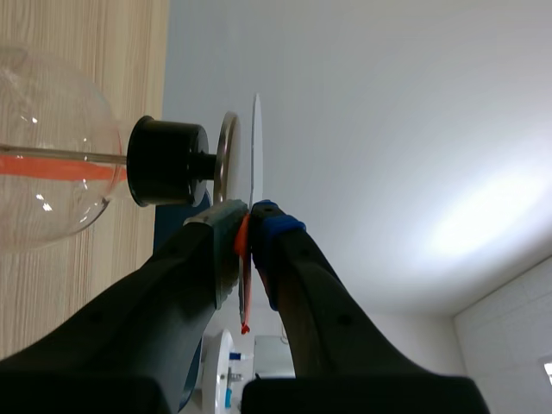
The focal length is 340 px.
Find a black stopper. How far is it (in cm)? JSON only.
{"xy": [169, 161], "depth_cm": 13.2}
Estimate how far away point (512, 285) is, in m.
2.09
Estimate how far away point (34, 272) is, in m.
0.25
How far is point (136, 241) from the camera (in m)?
0.45
